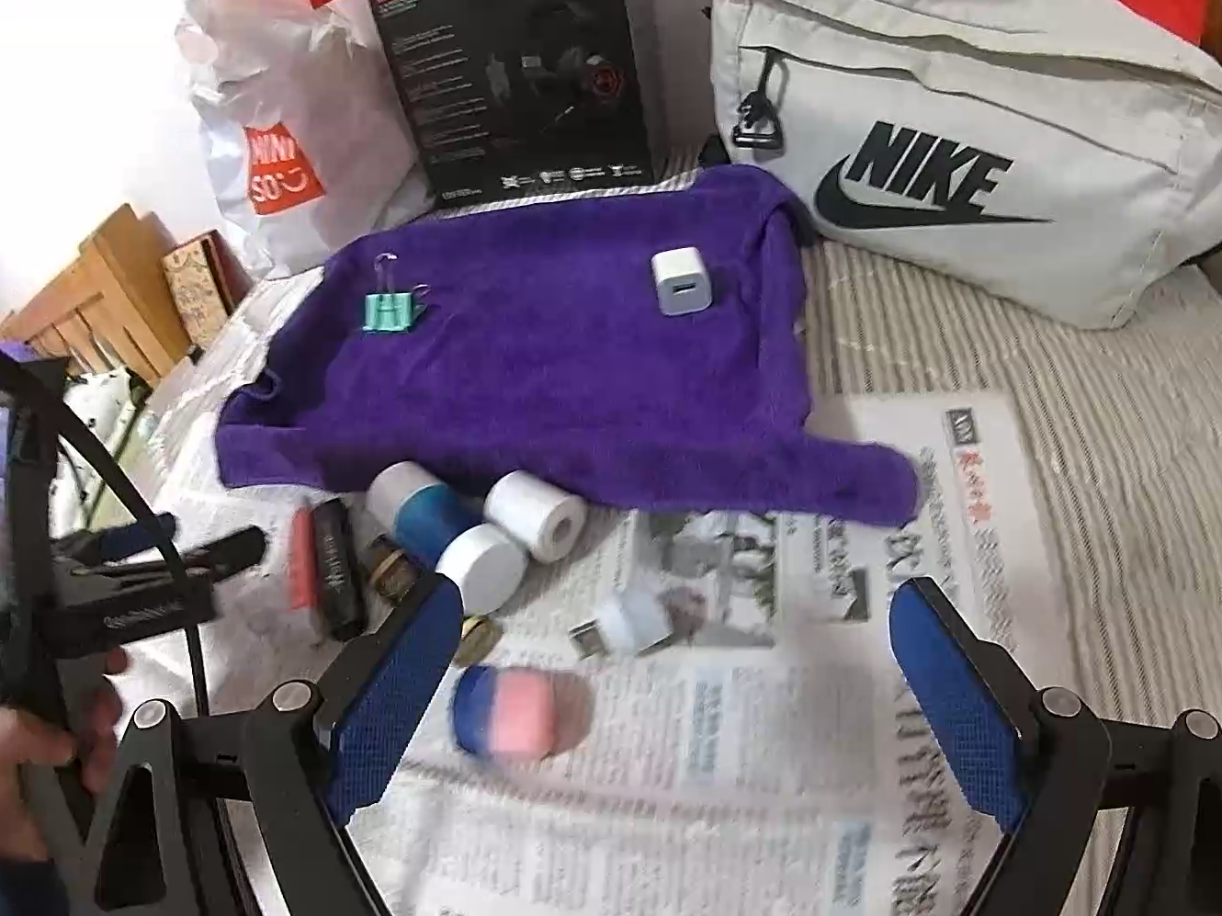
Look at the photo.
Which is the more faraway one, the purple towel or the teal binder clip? Of the two, the purple towel and the teal binder clip, the farther is the teal binder clip.
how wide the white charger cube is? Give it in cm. Width-wise, the white charger cube comes in at 3.1 cm.
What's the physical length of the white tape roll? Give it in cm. Measured along its longest side, the white tape roll is about 4.2 cm.
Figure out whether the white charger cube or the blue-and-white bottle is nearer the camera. Between the white charger cube and the blue-and-white bottle, the nearer to the camera turns out to be the blue-and-white bottle.
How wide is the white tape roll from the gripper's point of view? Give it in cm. The span of the white tape roll from edge to edge is 2.7 cm.
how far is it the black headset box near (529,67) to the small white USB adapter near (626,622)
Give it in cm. The direct distance between the black headset box and the small white USB adapter works out to 40.2 cm.
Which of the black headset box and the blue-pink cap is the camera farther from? Seen from the camera, of the black headset box and the blue-pink cap the further one is the black headset box.
